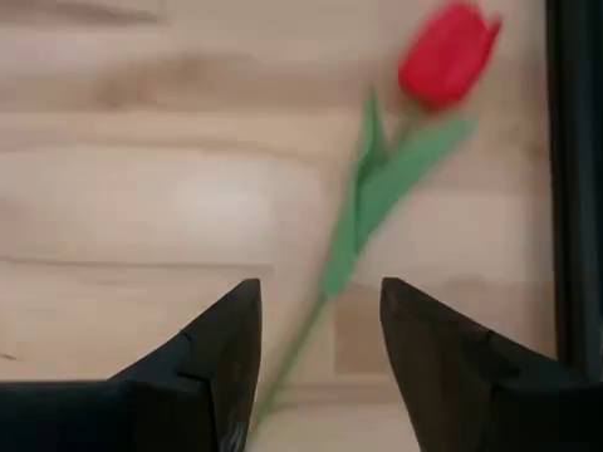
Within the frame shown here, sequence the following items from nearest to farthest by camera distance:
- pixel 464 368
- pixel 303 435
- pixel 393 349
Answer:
pixel 464 368 < pixel 393 349 < pixel 303 435

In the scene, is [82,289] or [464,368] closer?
[464,368]

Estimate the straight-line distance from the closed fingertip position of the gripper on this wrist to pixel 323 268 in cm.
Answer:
9.3

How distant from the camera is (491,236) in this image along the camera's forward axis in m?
0.203

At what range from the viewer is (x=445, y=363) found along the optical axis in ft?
0.232

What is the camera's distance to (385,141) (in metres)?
0.208

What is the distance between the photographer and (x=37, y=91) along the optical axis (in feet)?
0.705

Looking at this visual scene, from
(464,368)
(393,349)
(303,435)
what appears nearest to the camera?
(464,368)

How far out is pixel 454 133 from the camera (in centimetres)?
20.1

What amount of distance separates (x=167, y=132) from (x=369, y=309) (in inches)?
5.46

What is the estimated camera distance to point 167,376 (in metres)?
0.056

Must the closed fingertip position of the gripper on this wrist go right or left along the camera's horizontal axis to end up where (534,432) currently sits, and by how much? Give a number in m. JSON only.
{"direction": "right", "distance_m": 0.023}

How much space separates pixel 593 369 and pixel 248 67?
218mm

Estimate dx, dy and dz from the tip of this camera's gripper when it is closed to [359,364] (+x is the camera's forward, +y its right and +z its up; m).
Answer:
(0.089, 0.022, -0.049)

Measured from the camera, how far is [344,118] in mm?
210

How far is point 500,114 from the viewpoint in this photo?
0.208 m

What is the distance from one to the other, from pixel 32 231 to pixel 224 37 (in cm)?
14.6

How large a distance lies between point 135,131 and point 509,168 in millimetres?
194

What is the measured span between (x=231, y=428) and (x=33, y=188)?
0.200 m

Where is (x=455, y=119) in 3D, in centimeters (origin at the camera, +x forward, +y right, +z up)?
(20.3, 7.6, 5.3)

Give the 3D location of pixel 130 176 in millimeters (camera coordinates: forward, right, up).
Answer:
(209, -91, 26)

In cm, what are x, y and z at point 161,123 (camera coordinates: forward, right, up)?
(21.2, -7.5, 5.4)

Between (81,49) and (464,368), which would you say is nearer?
(464,368)

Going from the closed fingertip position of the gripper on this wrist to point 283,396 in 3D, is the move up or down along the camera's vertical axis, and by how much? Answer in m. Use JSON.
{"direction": "down", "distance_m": 0.064}

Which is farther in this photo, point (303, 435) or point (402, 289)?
point (303, 435)

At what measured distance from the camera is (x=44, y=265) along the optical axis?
0.675 ft

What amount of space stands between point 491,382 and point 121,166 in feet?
0.664
